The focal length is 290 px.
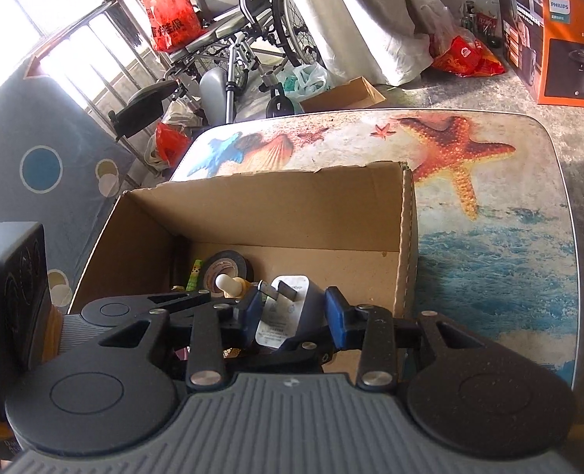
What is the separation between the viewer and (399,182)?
0.175 m

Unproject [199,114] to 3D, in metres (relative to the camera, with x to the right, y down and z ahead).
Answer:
(-0.471, -0.619, 1.343)

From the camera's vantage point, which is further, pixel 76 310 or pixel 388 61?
pixel 388 61

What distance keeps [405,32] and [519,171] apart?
3.216ft

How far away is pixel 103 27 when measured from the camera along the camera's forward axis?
3.443 ft

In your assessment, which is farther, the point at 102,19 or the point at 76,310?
the point at 102,19

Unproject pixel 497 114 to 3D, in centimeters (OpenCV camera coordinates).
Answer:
(26.7, -15.5, 28.4)

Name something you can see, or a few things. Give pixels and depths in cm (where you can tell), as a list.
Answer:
- white plug charger [277,318]: 13.6 cm
- black tape roll [227,270]
- seashell-print table [489,237]: 22.8 cm
- open cardboard box [279,209]: 24.5 cm
- small open carton [341,95]: 109.7 cm
- wheelchair [248,34]: 94.9 cm

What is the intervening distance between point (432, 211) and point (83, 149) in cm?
146.0

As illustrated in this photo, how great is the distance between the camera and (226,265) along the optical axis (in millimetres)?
315

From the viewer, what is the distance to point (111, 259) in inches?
11.47

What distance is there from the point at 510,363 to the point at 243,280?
0.574 ft

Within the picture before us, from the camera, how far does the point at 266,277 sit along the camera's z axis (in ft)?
0.998

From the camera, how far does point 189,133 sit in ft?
4.144

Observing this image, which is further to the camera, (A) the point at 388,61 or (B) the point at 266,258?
(A) the point at 388,61

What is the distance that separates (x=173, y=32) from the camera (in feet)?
3.125

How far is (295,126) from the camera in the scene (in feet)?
1.391

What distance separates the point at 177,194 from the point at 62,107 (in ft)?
4.238
